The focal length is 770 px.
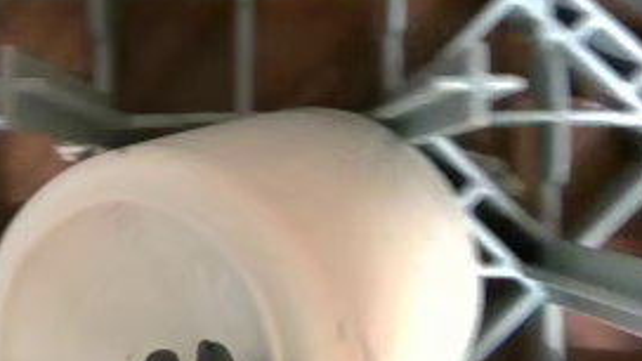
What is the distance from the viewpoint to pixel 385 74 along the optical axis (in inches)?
8.00

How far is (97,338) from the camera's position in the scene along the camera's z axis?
4.05 inches

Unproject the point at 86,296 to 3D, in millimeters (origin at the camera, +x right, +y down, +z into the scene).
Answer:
(-32, 16, 103)

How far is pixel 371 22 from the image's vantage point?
0.678ft

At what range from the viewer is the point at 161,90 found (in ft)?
0.66

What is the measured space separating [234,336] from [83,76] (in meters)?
0.12

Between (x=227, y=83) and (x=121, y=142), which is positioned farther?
(x=227, y=83)

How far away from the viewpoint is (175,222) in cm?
10.1

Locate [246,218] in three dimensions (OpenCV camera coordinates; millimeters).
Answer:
(-10, 5, 101)

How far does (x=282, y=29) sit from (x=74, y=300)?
0.390 feet

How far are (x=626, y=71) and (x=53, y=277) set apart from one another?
0.526 ft

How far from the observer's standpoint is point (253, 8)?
20.4 centimetres

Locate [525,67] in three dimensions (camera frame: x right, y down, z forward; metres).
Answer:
(0.051, -0.029, 0.208)

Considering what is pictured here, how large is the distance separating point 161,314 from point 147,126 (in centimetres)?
10.4

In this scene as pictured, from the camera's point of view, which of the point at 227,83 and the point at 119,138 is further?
the point at 227,83

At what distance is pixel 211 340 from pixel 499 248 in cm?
11.7

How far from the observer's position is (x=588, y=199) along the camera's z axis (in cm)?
21.3

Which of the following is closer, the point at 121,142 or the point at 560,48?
the point at 121,142

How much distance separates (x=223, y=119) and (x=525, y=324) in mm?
93

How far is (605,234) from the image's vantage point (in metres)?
0.20

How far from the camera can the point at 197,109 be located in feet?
0.66
